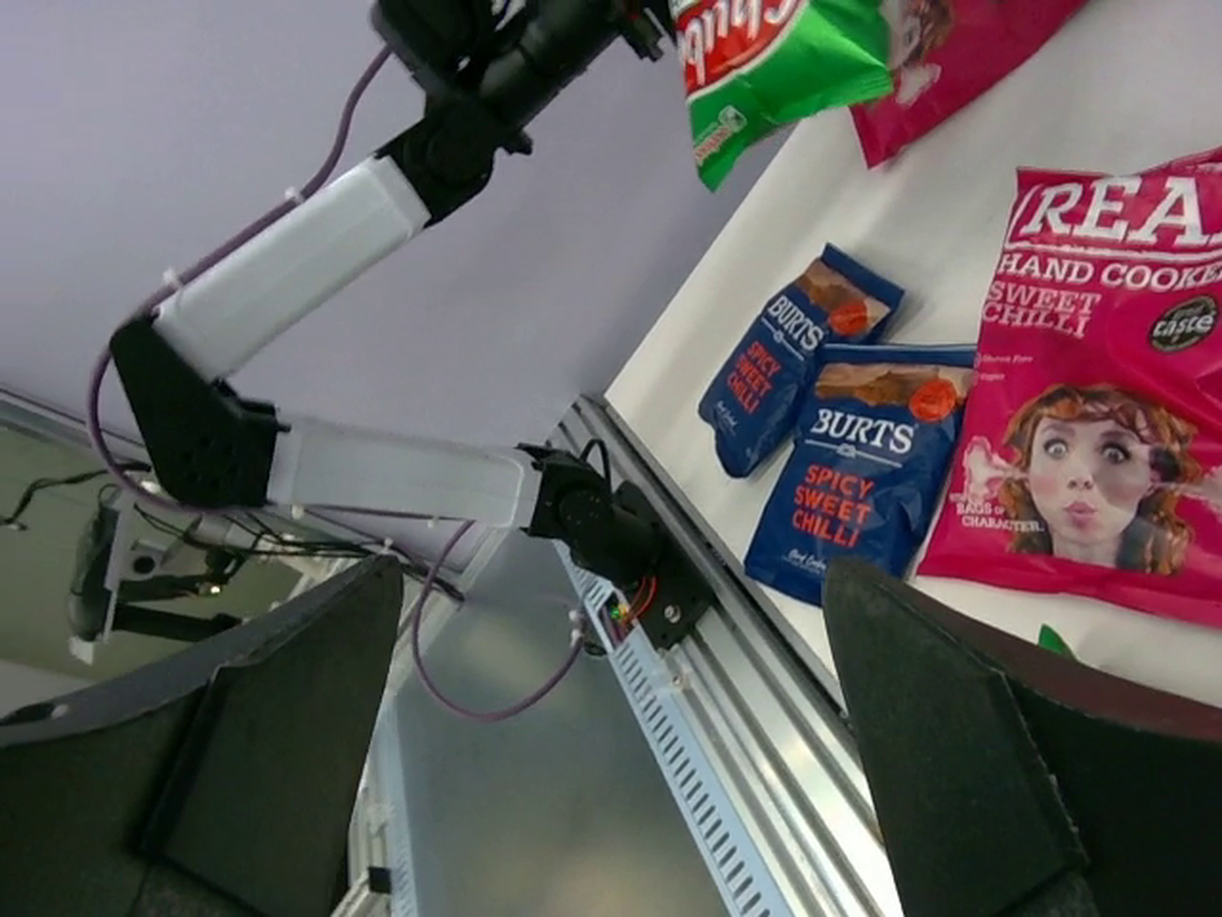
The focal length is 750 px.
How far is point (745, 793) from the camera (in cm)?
49.8
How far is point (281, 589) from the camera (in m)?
1.461
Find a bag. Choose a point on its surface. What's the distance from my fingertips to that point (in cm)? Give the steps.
Where the fingertips would meet: pixel (609, 564), depth ≈ 14.9 cm
Bag: pixel (863, 476), depth ≈ 50.0 cm
Ahead = object depth − fingertip depth = 50.0 − 14.9 = 35.1 cm
Right of the fingertips ≈ 16.6 cm
Down from the fingertips ≈ -1.3 cm
Total distance = √(ahead² + right² + down²) = √(35.1² + 16.6² + (-1.3)²) = 38.8 cm
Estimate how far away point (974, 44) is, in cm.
61.1
